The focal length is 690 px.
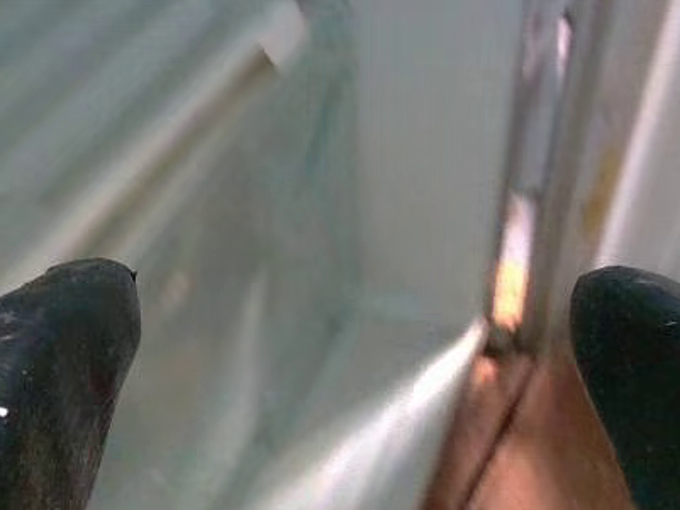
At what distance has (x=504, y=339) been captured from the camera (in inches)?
18.62

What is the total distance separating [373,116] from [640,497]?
0.297 meters

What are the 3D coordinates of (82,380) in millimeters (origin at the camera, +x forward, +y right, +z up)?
(78, -30, -15)

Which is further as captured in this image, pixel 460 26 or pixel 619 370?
pixel 460 26

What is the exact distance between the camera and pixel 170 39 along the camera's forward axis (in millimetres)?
247

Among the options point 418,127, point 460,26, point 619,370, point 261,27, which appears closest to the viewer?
point 619,370

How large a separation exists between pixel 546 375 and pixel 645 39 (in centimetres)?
26.8

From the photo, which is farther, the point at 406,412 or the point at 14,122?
the point at 406,412

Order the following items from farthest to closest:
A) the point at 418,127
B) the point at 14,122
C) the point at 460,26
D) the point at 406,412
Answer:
the point at 406,412
the point at 418,127
the point at 460,26
the point at 14,122

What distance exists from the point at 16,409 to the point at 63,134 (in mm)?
168

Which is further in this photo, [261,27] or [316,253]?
[316,253]

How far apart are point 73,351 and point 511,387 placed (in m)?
0.445

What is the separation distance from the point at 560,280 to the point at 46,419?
14.88 inches

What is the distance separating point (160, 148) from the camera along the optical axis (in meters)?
0.217

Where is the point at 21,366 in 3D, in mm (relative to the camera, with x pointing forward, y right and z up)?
(65, -31, -11)

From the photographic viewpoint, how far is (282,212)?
327mm

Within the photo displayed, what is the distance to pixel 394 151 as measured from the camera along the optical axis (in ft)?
1.234

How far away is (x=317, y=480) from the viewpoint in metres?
0.389

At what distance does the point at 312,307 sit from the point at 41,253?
0.239m

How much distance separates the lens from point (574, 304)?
0.106m

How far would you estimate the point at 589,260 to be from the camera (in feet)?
1.269

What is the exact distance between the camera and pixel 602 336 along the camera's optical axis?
9.6 centimetres

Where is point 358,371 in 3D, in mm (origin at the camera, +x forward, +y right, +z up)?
(435, 12, -74)
